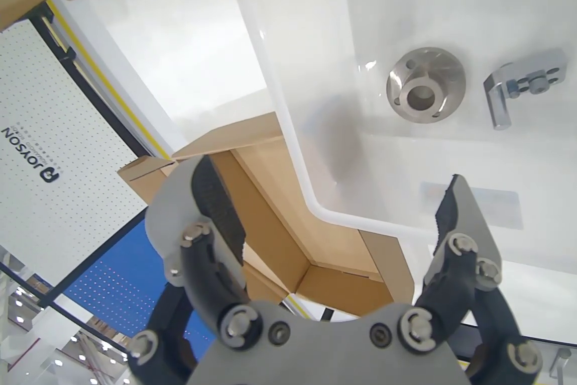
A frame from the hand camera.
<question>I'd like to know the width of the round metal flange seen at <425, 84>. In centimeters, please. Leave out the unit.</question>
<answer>5.3</answer>
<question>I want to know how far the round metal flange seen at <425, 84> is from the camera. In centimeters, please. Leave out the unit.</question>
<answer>16.4</answer>
